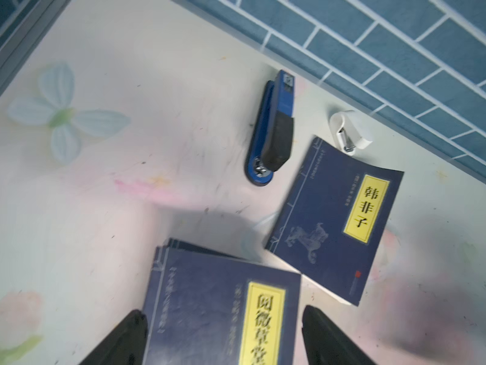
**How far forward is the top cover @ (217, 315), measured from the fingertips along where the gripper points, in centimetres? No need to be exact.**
5 centimetres

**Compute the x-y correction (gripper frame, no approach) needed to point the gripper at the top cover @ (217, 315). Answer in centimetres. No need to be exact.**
left 1 centimetre and down 8 centimetres

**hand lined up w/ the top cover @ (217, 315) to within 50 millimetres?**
no

